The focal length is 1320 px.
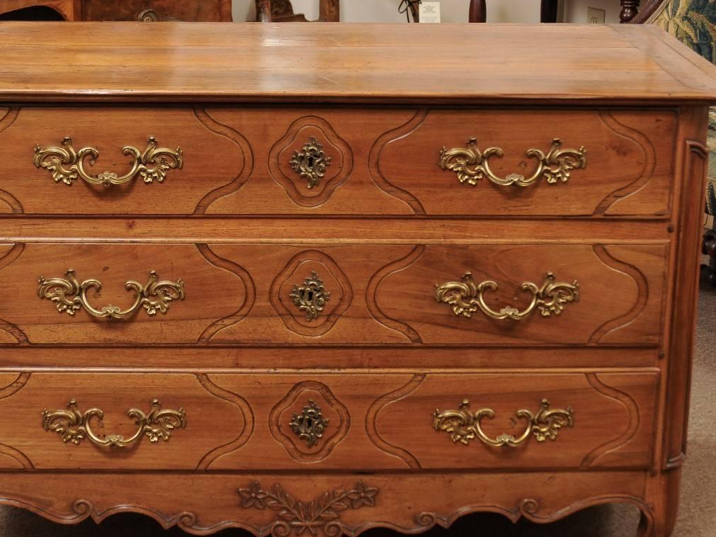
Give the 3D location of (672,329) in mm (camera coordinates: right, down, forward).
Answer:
(478, 93, 2013)

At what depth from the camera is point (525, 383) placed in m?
2.03

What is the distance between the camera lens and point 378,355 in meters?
2.01

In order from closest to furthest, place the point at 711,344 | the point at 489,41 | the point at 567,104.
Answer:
the point at 567,104 < the point at 489,41 < the point at 711,344

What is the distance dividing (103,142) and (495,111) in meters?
0.57

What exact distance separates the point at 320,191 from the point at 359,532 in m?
0.55

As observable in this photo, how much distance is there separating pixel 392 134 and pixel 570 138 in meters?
0.26

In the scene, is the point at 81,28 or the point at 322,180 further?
the point at 81,28

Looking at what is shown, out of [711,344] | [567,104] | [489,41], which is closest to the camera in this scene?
[567,104]

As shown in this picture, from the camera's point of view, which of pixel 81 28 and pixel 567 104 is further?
pixel 81 28

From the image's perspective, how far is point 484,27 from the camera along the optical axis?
94.8 inches

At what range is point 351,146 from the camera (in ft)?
6.30

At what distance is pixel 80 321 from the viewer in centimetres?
197

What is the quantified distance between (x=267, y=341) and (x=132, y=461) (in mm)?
290

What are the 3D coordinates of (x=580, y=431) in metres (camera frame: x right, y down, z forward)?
(0.34, 0.25, 2.05)

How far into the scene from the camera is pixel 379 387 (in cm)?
202

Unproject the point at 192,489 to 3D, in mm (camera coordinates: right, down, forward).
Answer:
(-261, 348, 2063)

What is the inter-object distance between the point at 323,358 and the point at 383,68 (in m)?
0.46

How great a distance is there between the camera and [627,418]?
80.6 inches

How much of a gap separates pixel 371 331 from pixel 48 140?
56cm

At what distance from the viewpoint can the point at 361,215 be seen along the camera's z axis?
6.41 ft

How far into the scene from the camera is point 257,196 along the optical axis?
1.94m
